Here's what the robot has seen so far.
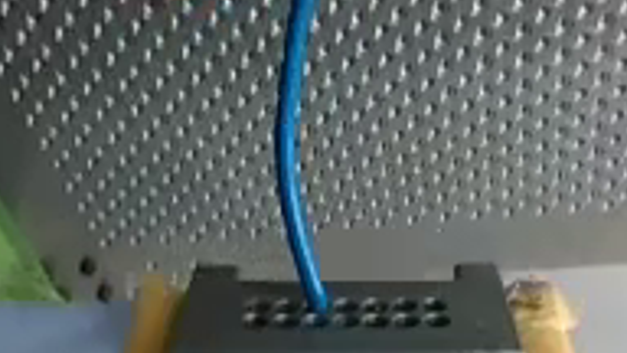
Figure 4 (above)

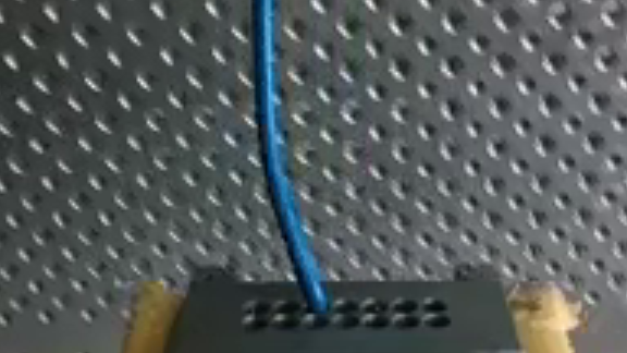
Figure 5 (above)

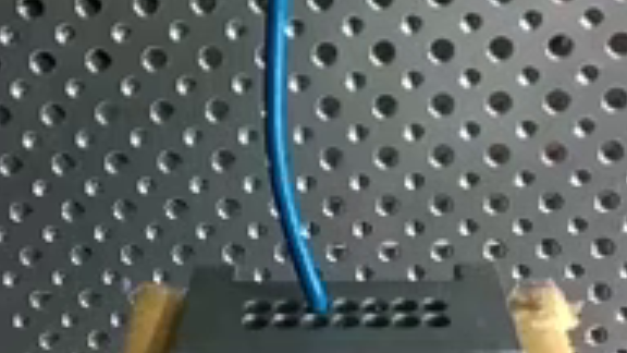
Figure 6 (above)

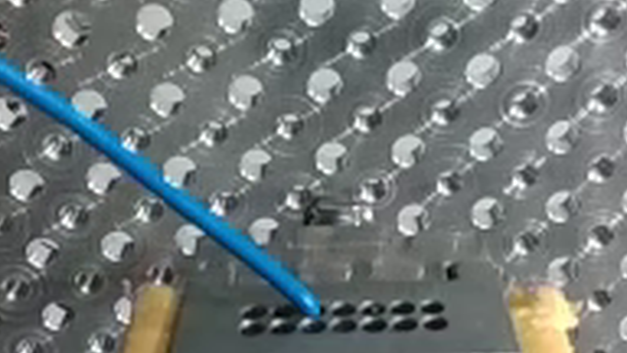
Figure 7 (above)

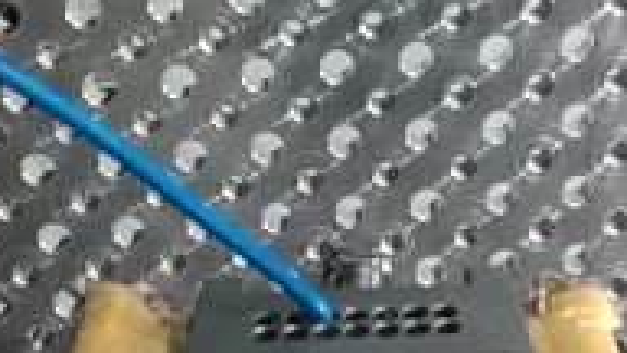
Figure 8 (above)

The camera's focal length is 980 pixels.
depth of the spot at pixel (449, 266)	270 millimeters
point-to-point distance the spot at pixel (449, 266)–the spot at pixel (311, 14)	80 millimeters
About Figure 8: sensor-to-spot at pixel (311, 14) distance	241 millimeters
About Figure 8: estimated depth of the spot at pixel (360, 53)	245 millimeters
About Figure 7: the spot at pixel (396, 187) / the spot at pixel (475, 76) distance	36 millimeters
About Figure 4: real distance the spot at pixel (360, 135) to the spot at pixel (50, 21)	168 millimeters
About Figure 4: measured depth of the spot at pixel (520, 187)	551 millimeters
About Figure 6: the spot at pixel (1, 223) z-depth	363 millimeters
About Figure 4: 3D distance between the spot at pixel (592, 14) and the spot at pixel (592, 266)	202 millimeters
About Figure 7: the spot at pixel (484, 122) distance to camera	254 millimeters
